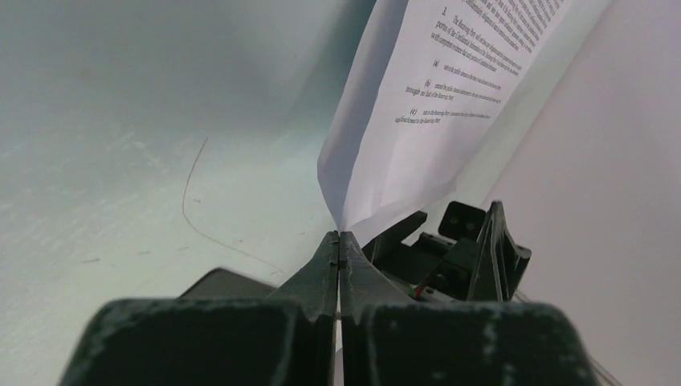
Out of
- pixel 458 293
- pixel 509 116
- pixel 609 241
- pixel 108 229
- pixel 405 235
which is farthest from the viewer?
pixel 609 241

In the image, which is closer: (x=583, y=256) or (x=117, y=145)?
(x=117, y=145)

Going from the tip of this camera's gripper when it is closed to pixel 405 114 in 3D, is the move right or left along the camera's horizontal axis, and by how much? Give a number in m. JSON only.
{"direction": "right", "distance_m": 0.029}

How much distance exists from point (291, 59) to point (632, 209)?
53.4 cm

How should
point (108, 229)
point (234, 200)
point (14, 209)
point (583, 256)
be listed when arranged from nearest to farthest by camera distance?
point (14, 209) < point (108, 229) < point (234, 200) < point (583, 256)

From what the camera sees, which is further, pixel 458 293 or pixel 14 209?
pixel 458 293

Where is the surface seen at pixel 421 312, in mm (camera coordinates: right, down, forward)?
(7, 11, 33)

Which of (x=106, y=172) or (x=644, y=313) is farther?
(x=644, y=313)

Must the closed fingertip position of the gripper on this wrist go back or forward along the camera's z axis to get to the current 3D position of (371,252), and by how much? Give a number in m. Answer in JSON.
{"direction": "forward", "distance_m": 0.115}

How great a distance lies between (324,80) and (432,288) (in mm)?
208

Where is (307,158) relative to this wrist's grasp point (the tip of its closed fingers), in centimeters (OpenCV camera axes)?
(-1.5, -3.5, 1.4)

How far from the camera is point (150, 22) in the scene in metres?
0.078

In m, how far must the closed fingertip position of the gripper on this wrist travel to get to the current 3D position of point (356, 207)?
0.016

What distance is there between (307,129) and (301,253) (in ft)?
0.401

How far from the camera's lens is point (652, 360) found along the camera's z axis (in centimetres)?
61.5

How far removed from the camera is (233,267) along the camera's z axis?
7.42 inches

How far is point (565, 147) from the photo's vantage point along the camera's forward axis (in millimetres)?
484

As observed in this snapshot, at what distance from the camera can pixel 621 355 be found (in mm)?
681

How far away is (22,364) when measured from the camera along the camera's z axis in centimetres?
13.0

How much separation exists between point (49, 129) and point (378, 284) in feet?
0.282

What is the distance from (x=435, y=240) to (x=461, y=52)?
8.20 inches

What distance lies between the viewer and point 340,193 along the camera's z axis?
5.63 inches

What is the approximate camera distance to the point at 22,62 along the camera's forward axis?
0.222ft

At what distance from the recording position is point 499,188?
678 mm

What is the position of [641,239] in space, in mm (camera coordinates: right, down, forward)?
(414, 63, 474)

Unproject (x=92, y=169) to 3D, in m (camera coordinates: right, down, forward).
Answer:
(-0.068, -0.007, 0.093)

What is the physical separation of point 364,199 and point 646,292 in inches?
23.82
